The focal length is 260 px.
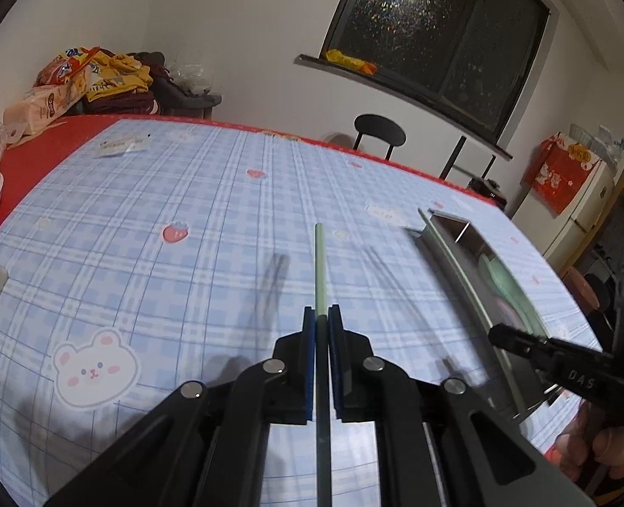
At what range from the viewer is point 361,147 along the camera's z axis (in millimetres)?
1249

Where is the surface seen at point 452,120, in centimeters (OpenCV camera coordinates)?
(80.9, -77.3, 121.8)

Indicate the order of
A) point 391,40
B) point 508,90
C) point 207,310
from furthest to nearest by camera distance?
point 508,90
point 391,40
point 207,310

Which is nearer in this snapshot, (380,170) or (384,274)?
(384,274)

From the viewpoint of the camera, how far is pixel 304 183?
358 mm

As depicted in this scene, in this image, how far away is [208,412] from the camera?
0.06m

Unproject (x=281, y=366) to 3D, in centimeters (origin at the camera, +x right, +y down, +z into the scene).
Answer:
(-1.0, 3.7, 8.0)

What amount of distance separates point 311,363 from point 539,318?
30.8cm

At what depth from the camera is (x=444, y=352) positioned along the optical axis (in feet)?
0.66

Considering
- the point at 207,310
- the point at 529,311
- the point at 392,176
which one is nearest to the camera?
the point at 207,310

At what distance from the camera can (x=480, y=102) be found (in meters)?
1.27

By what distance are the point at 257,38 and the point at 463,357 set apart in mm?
1286

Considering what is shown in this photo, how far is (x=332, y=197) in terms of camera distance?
1.151 feet

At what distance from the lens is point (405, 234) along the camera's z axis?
337 millimetres

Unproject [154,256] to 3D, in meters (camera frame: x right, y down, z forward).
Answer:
(-0.130, 0.003, 0.189)

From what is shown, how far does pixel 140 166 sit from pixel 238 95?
96.4 centimetres

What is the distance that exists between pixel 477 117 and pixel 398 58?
74.0 centimetres

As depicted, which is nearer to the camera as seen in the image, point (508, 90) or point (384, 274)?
point (384, 274)

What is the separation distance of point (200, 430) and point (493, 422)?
0.08 metres

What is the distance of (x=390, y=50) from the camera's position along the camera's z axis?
102.9cm

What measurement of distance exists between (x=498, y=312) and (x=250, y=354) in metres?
0.23

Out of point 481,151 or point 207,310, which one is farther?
point 481,151

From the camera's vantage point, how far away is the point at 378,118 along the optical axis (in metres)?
1.03
